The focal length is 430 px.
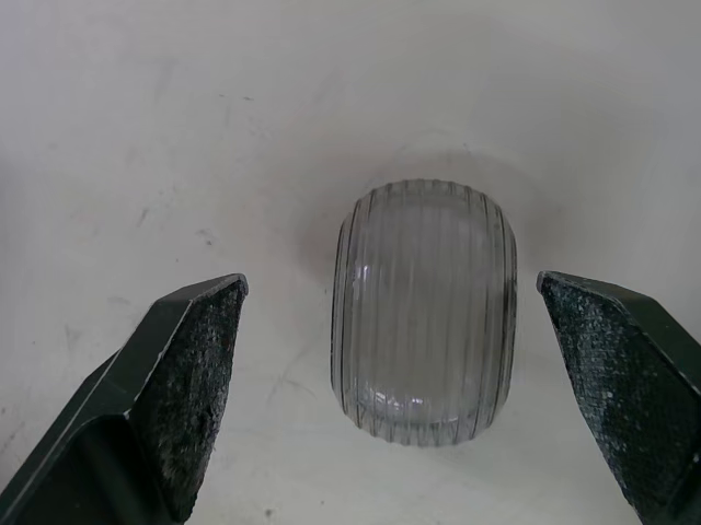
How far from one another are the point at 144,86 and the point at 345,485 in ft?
0.448

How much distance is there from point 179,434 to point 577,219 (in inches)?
4.26

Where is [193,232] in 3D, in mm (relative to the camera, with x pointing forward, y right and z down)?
(131, -48, -9)

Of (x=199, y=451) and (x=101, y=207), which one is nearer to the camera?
(x=199, y=451)

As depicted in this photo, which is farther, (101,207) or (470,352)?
(101,207)

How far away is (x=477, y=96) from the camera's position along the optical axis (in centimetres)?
12.2

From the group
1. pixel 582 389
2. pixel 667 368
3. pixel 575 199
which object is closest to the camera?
pixel 667 368

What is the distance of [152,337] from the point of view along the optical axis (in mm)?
65

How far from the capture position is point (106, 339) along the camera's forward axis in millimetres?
131

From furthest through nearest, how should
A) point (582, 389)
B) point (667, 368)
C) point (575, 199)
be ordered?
point (575, 199)
point (582, 389)
point (667, 368)

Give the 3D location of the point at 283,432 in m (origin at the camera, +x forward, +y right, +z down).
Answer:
(0.122, -0.019, 0.049)

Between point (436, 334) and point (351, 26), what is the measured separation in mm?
96

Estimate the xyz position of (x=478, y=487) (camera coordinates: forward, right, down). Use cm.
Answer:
(11.1, 3.3, 5.9)

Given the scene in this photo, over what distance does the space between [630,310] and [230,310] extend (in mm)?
77

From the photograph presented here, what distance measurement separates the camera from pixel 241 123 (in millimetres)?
131

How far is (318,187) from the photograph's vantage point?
0.415ft

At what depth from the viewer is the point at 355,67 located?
12.7 cm

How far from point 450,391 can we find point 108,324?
10.5 cm

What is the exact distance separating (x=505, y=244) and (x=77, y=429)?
0.085m

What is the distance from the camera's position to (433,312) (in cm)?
9.2

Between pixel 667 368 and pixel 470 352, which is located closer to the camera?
pixel 667 368

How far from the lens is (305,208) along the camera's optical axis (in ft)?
0.415

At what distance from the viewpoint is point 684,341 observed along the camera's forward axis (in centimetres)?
6.5
